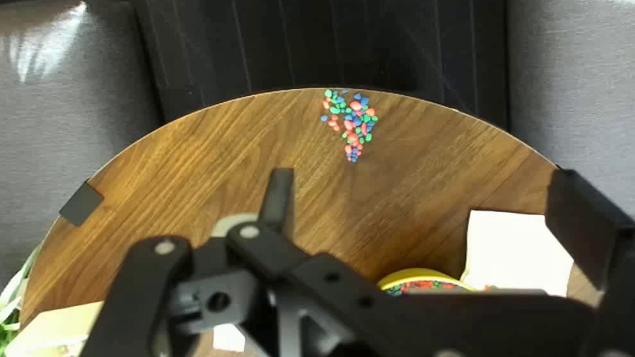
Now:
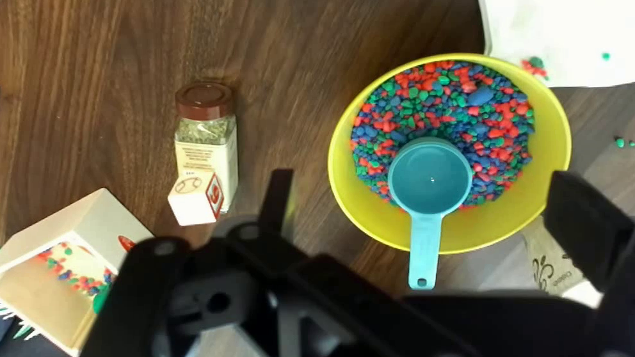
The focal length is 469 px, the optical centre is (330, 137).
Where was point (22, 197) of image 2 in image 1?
[69, 283]
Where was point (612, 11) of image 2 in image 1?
[548, 271]
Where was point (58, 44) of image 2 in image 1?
[167, 184]
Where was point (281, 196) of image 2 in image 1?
on the gripper
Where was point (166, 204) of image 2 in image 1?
hidden
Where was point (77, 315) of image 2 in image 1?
out of view
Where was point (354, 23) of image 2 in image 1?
[382, 230]
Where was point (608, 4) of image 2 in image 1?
[546, 266]
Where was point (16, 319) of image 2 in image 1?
out of view
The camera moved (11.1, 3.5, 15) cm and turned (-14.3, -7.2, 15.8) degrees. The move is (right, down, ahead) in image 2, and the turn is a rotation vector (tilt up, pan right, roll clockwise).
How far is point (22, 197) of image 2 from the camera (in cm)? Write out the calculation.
Same point in image 1: (69, 283)
Lens distortion: small
Corrected for the turn = (69, 283) rotated by (14.3, 7.2, -15.8) degrees = (181, 209)
Parallax in x = 181 − 22 = 159 px
Pixels from centre = 181 − 330 = -149 px
Depth = (focal length × move right − pixels from centre × move ahead) / parallax = (469 × 11.1 − (-149) × 15) / 159 = (5205.9 − (-2235)) / 159 = 7440.9 / 159 = 46.8 cm
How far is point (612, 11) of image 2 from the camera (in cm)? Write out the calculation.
Same point in image 1: (548, 271)
Lens distortion: small
Corrected for the turn = (548, 271) rotated by (14.3, 7.2, -15.8) degrees = (632, 82)
Parallax in y = 82 − 11 = 71 px
Pixels from centre = 82 − 137 = -55 px
Depth = (focal length × move down − pixels from centre × move ahead) / parallax = (469 × 3.5 − (-55) × 15) / 71 = (1641.5 − (-825)) / 71 = 2466.5 / 71 = 34.7 cm
